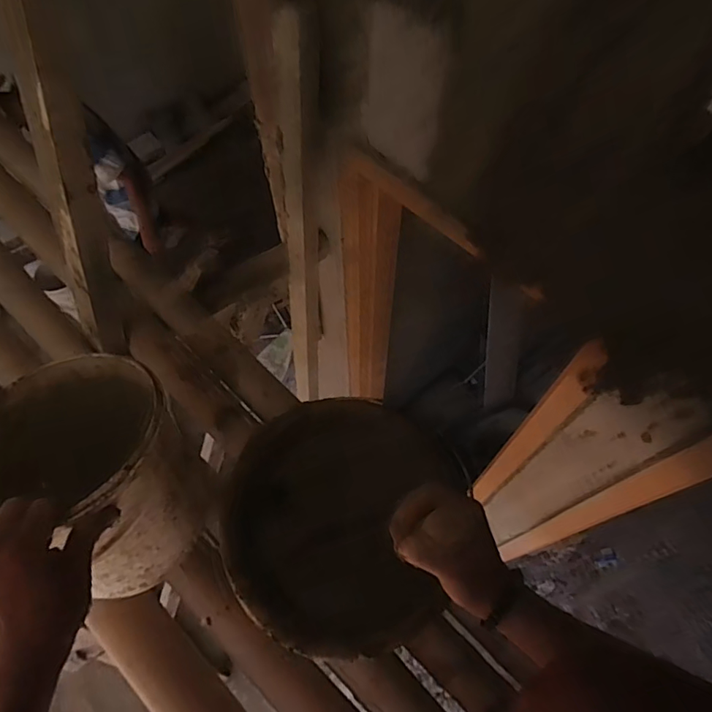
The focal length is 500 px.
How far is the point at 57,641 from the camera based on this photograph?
363mm

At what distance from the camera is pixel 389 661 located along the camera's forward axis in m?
0.61

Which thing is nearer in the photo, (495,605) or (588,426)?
(495,605)

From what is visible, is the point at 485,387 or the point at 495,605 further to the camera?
the point at 485,387

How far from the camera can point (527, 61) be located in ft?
1.59

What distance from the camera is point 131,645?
550 mm

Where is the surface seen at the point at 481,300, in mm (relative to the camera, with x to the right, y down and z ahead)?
(569, -251, 2271)

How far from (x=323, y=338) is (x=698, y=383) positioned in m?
0.93

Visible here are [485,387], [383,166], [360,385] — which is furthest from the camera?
[485,387]

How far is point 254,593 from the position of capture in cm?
47.4

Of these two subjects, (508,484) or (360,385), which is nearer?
(508,484)

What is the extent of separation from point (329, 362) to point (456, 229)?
2.502 ft

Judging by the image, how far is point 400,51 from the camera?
583mm

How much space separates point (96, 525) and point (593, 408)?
24.56 inches

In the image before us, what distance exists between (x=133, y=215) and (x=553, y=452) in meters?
2.18

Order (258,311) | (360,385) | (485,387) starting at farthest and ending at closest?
1. (485,387)
2. (360,385)
3. (258,311)

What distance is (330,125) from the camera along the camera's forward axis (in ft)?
2.43

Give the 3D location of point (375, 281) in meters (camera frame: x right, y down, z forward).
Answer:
(0.041, -0.155, 1.047)

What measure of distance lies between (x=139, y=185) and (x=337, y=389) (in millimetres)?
1560

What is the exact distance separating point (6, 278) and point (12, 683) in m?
0.72

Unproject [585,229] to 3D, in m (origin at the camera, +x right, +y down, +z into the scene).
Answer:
(0.257, -0.141, 0.560)

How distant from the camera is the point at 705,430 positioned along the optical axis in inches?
22.92

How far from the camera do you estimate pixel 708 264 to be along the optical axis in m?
0.52
